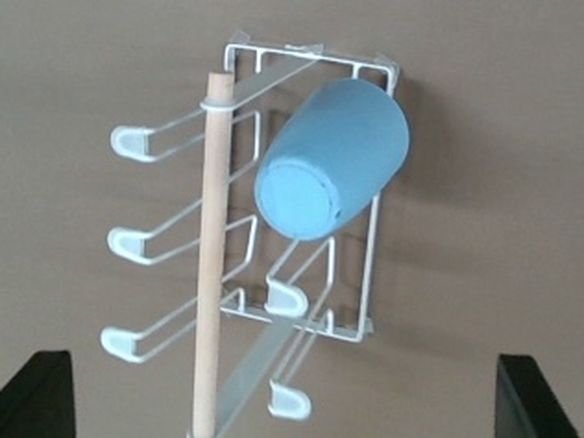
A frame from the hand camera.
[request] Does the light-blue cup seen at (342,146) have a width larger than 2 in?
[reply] Yep.
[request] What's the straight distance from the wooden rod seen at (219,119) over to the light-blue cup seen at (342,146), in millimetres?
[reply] Approximately 73 mm.
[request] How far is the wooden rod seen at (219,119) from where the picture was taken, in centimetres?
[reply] 38.6 cm.
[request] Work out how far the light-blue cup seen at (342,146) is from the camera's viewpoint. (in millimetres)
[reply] I'd estimate 411 mm.
